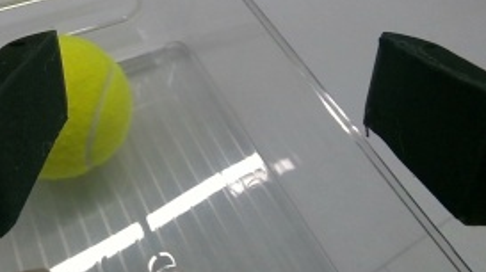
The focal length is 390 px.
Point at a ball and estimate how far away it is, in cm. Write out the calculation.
Pixel: (91, 107)
Opposite edges: (82, 173), (99, 47)
Apparent span = √((99 - 82)² + (173 - 47)²) = 127 px
Actual span ≈ 5.6 cm
Distance = focal length × actual span / apparent span = 390 × 5.6 / 127 = 17.2 cm
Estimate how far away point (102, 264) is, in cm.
17.7
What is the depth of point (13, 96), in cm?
7.6
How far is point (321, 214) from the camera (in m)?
0.203
